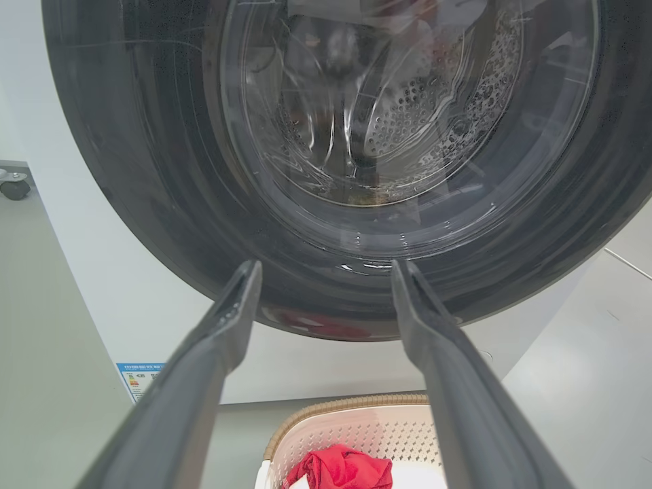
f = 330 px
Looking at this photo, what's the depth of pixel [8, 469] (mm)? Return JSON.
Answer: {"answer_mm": 398}
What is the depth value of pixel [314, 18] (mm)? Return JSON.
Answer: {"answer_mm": 248}
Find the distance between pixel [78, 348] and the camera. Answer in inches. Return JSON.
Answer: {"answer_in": 22.1}
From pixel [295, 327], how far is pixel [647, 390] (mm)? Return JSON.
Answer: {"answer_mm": 805}
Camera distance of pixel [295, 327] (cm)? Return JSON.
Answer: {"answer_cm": 34.4}
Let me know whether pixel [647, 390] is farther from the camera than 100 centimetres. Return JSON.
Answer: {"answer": false}
